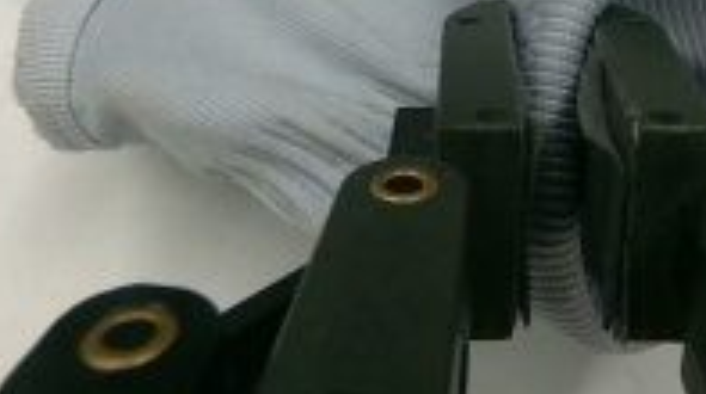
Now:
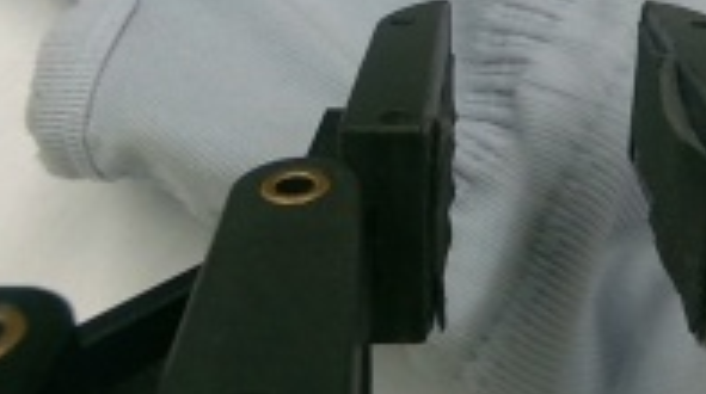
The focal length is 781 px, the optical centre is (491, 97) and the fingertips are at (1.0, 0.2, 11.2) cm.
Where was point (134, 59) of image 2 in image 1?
[120, 21]
